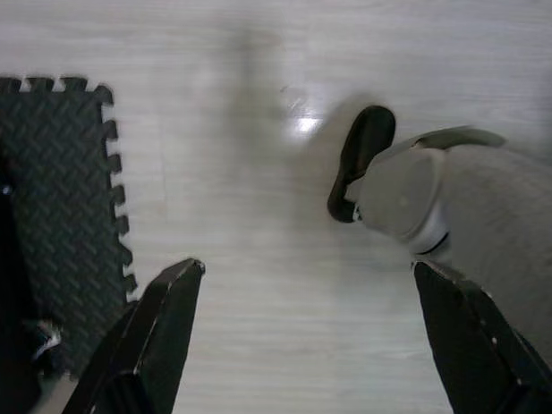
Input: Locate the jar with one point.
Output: No jar visible.
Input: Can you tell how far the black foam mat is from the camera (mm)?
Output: 565
